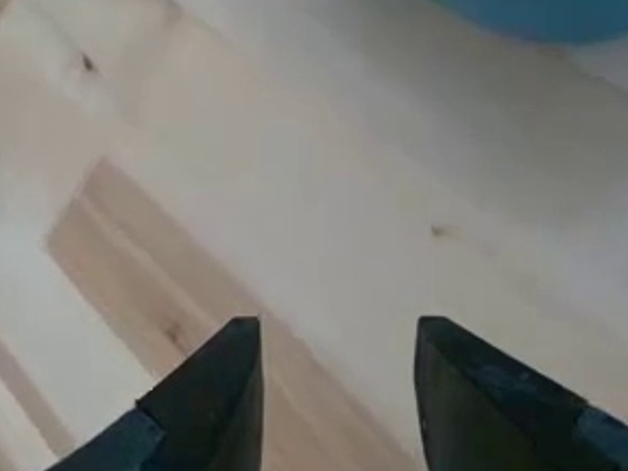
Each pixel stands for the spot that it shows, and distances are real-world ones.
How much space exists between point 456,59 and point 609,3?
4.8cm

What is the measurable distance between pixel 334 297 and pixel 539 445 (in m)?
0.12

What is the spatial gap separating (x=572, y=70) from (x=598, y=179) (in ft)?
0.09

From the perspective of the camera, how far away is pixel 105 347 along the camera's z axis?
0.699ft

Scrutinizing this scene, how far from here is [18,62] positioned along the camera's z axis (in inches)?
9.53

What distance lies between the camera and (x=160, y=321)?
8.13 inches

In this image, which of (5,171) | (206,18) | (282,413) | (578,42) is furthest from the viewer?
(5,171)

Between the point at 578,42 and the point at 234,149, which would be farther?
the point at 234,149

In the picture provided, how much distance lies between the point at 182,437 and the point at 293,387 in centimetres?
12.2

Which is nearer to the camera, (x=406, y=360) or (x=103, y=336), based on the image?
(x=406, y=360)

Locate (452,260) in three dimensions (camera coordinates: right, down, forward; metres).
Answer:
(0.033, 0.006, 0.174)

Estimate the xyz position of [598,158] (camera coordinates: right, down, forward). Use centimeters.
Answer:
(6.4, -1.7, 16.4)

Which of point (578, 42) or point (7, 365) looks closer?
point (578, 42)

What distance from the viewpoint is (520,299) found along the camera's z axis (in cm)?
16.7

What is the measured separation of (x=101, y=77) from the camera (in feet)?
0.74

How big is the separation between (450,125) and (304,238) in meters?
0.05

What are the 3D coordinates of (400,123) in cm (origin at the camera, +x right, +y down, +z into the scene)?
(2.2, -2.9, 18.3)

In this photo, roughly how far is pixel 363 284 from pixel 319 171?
0.03m

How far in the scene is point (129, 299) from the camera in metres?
0.21

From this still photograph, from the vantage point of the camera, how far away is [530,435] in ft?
0.23

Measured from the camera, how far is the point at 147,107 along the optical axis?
0.22 meters

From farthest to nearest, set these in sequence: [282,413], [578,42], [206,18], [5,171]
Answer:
[5,171] > [206,18] > [282,413] > [578,42]

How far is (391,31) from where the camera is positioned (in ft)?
0.61
